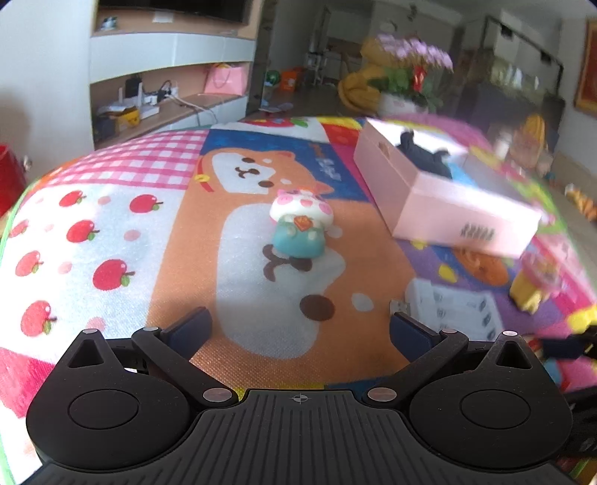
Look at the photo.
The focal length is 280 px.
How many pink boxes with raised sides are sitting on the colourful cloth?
There is one pink box on the cloth.
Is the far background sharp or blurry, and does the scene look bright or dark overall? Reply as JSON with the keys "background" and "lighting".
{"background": "blurry", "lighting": "bright"}
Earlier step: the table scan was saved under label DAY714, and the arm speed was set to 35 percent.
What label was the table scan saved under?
The table scan was saved under the label DAY714.
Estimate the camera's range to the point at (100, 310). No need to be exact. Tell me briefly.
14 cm or so.
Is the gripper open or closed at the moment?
The gripper is open, with its two fingers spread wide apart.
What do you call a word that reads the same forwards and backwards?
A palindrome
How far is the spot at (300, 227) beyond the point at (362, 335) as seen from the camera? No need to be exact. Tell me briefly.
3 cm more distance.
